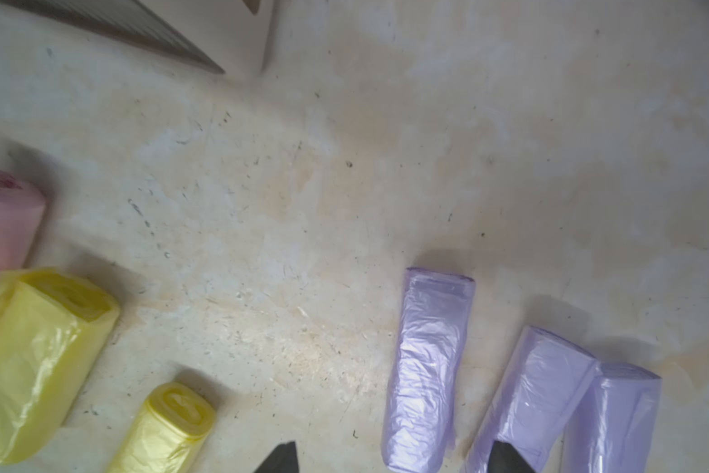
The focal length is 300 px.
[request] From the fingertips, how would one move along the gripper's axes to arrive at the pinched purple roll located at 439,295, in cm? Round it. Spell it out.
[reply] Two centimetres right / one centimetre up / seven centimetres forward.
